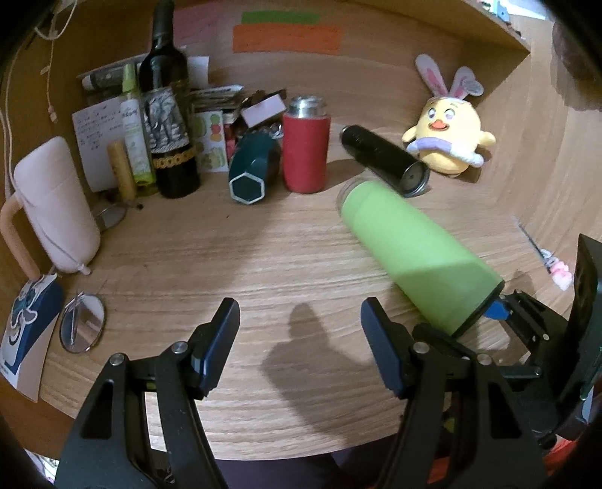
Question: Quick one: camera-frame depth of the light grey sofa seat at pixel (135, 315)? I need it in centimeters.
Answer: Not in the image

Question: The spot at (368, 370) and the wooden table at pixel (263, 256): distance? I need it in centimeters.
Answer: 14.0

